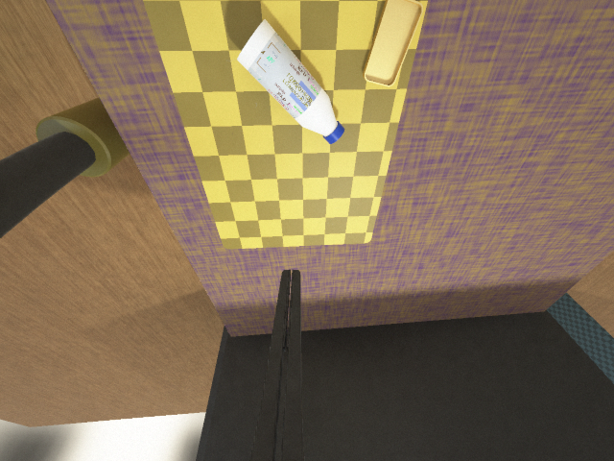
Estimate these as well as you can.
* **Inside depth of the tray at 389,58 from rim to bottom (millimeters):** 8
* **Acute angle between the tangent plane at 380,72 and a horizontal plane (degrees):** 0
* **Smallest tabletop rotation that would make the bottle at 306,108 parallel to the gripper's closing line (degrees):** 46
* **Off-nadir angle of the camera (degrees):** 41
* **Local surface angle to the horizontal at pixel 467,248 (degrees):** 0
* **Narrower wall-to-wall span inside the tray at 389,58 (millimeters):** 42
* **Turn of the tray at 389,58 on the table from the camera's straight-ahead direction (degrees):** 17
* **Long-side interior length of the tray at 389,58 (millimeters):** 82
